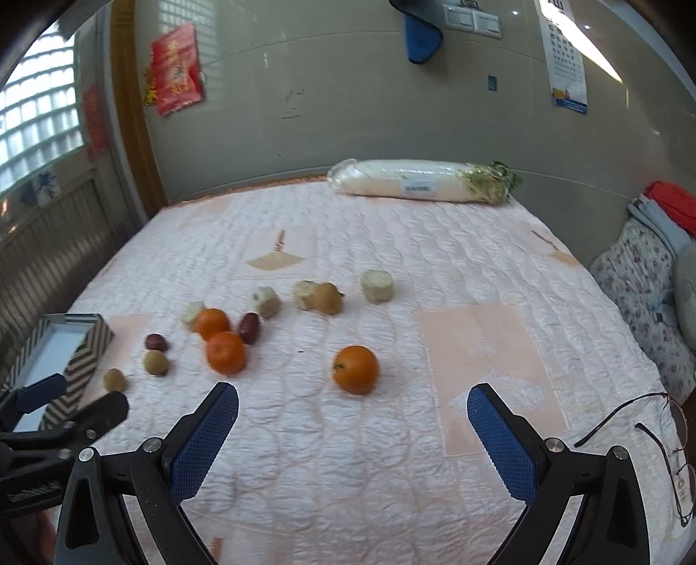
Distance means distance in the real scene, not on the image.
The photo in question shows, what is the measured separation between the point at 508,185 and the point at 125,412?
55.4 cm

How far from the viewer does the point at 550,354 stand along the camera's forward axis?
0.181 metres

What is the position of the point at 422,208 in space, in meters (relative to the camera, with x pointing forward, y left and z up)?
(0.417, -0.118, 0.119)

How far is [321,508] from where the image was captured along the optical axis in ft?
0.379

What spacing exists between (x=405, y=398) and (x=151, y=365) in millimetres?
214

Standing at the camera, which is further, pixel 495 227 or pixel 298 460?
pixel 495 227

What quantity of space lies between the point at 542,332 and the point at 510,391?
0.253 ft

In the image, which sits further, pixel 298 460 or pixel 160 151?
pixel 160 151

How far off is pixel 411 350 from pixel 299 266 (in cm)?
16.7

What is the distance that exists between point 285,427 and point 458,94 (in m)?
0.816

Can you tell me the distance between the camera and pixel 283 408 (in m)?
0.172

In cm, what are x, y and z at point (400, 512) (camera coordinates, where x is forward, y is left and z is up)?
(11.0, -3.0, -12.5)

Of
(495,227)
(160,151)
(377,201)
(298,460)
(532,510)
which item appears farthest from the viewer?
(160,151)

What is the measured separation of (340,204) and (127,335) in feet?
1.237

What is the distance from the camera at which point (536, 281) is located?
0.843 feet

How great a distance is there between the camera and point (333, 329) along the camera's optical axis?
9.11 inches

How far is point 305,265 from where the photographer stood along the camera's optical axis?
315 millimetres

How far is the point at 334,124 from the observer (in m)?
0.647

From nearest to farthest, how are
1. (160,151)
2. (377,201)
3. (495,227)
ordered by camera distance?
1. (495,227)
2. (377,201)
3. (160,151)

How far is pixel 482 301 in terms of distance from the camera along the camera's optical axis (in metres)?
0.242

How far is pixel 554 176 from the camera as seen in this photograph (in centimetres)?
68.0

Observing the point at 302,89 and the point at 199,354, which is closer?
the point at 199,354

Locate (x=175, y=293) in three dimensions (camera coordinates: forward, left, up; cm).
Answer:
(29.4, 21.5, -0.9)
